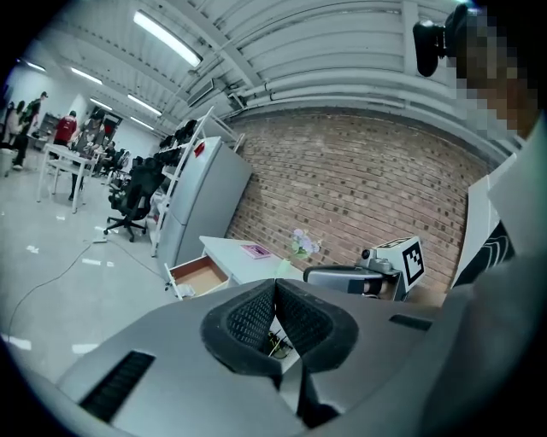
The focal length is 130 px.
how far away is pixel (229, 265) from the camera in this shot ~665 millimetres
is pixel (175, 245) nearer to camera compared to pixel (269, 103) yes
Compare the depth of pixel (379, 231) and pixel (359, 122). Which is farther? pixel (359, 122)
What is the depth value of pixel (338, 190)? ~1064 millimetres
